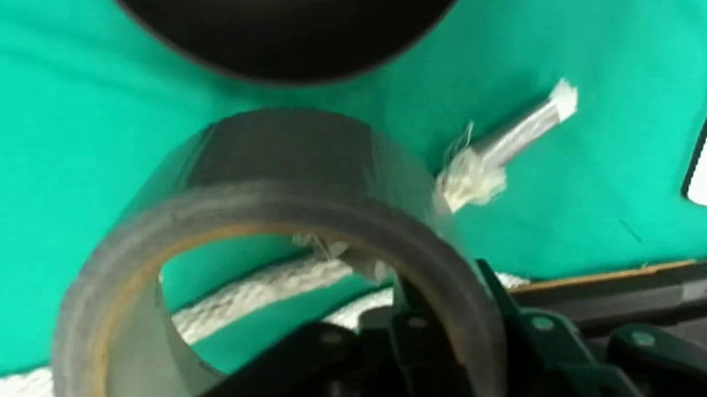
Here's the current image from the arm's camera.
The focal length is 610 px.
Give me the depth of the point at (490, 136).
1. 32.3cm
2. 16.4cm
1

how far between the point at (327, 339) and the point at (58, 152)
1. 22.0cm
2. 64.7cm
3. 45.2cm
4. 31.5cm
1

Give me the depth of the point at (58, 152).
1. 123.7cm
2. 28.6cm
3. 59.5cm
2

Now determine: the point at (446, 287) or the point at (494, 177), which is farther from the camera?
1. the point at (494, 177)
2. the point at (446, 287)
1

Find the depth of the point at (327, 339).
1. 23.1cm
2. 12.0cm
2

